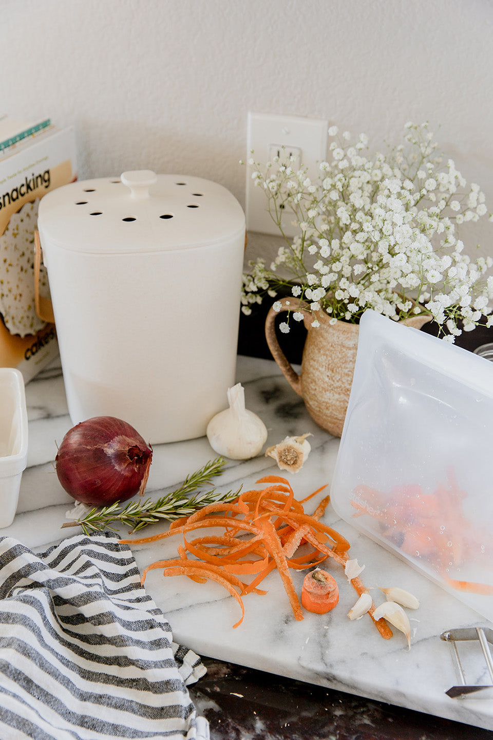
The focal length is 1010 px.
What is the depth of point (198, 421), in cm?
91.9
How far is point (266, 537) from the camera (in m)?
0.788
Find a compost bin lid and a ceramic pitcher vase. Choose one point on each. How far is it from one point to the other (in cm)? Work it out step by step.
Compost bin lid: pixel (138, 214), depth ≈ 83.8 cm
Ceramic pitcher vase: pixel (323, 363), depth ≈ 88.1 cm
Offset in the image plane ≈ 19.9 cm
Depth offset = 88.1 - 83.8 = 4.3 cm
Total distance = √(offset in the image plane² + depth offset²) = √(19.9² + 4.3²) = 20.4 cm
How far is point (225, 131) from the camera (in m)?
0.952
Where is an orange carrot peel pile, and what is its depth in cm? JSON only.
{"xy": [255, 544], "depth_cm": 79.3}
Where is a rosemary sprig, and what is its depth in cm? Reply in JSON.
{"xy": [160, 506], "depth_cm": 83.0}
